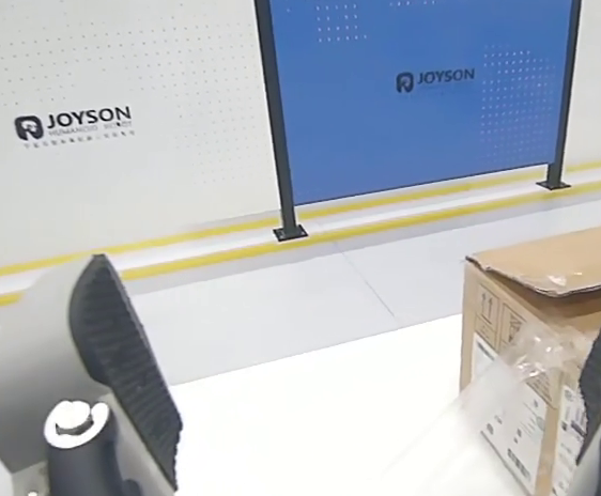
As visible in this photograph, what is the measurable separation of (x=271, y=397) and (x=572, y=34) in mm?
2544

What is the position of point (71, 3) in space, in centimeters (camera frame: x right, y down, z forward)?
(-79.8, -85.1, 187.4)

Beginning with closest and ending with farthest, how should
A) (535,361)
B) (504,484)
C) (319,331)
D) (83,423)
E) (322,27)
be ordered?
(83,423), (535,361), (504,484), (319,331), (322,27)

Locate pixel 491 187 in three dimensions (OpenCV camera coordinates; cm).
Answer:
(103.8, -33.1, 270.0)

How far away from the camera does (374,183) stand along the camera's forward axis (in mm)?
2436

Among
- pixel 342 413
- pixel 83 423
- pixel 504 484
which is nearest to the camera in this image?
pixel 83 423

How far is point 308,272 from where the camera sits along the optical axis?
6.717 ft

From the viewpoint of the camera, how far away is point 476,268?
40.6 centimetres

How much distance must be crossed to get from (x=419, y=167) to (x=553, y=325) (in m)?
2.22

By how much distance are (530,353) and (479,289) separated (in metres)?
0.08

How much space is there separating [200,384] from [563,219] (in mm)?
2200

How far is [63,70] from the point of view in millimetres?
1947

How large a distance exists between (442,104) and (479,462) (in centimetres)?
216.9

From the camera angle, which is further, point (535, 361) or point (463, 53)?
point (463, 53)

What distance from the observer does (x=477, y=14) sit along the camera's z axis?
7.285 feet

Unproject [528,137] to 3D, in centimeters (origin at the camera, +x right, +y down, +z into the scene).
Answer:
(116.7, -57.1, 252.6)

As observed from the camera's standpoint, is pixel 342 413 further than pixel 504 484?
Yes

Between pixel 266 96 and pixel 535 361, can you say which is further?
pixel 266 96

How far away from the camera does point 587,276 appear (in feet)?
1.10

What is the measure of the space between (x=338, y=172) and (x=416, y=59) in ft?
1.98

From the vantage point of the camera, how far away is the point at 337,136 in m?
2.30

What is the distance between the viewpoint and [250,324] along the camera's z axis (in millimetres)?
1756

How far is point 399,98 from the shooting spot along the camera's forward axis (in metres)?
2.30
